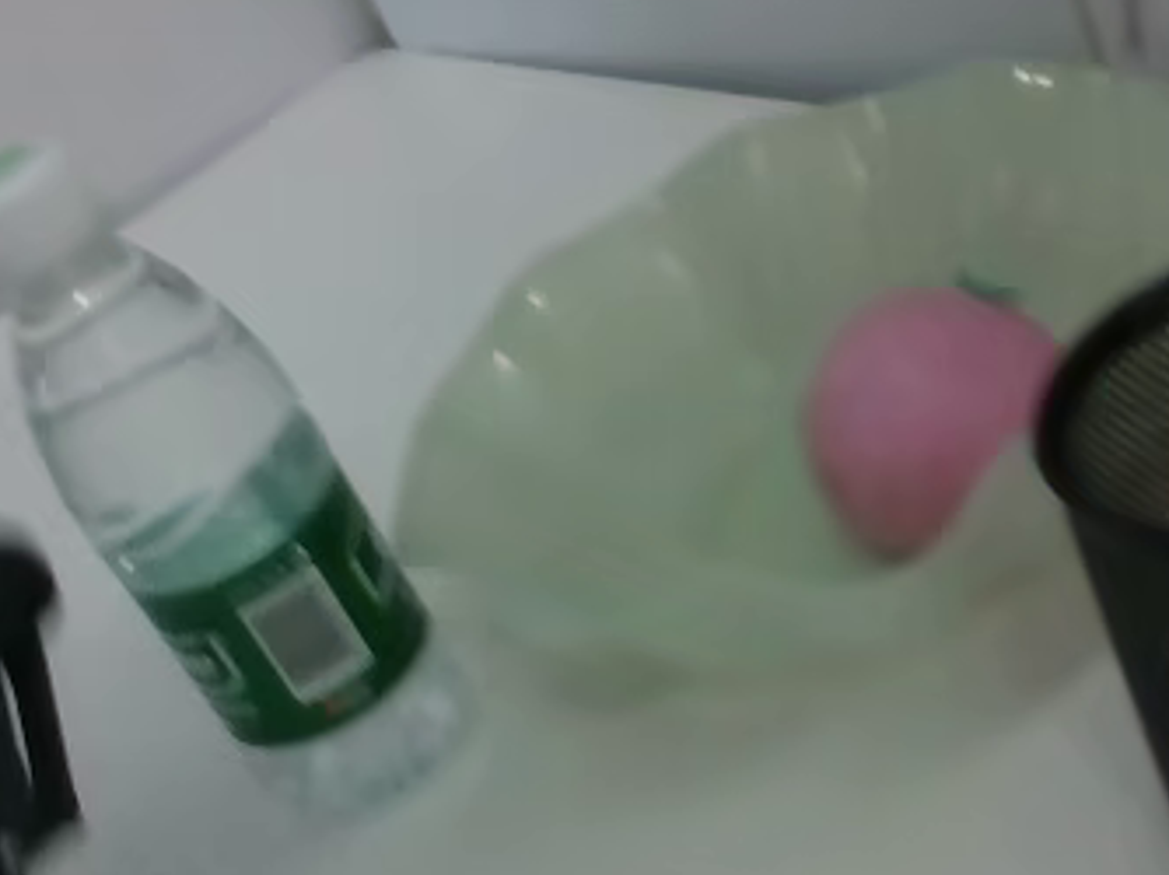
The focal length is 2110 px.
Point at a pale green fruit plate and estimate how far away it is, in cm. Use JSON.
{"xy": [607, 460], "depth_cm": 57.2}
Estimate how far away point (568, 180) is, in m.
0.762
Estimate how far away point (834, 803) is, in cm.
46.3
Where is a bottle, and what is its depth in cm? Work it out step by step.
Location: (194, 470)
Edge pixels: (93, 539), (300, 407)
Apparent span = √((300 − 93)² + (539 − 407)²) = 246 px
True span ≈ 5.6 cm
Depth = focal length × true span ÷ apparent span = 2110 × 5.6 ÷ 246 = 48.0 cm
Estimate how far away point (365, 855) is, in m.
0.521
